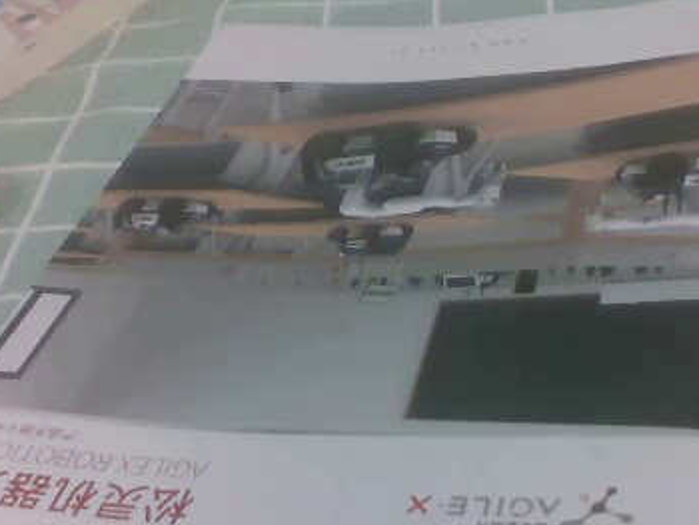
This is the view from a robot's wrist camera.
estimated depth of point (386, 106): 444mm
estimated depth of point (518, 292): 340mm
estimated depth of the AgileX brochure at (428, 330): 336mm
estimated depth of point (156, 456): 311mm
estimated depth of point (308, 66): 482mm
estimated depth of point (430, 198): 391mm
